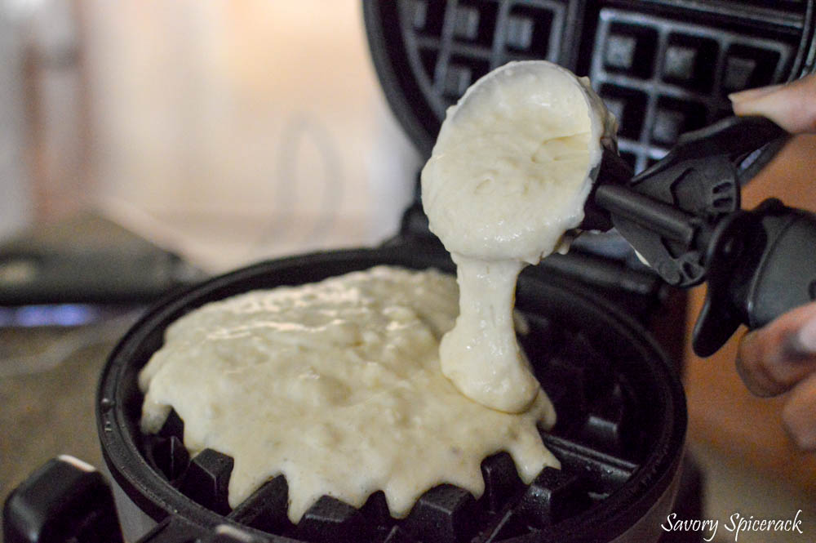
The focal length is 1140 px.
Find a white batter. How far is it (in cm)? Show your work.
Location: (335, 390)
Edge pixels: (149, 364), (551, 423)
Size in pixels = √((551 − 149)² + (423 − 364)²) = 406 px
Real size ≈ 13.8 cm
Depth = focal length × real size ÷ size in pixels = 1140 × 13.8 ÷ 406 = 38.7 cm
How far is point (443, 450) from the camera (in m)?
0.368
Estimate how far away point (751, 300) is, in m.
0.342
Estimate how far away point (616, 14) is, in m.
0.457
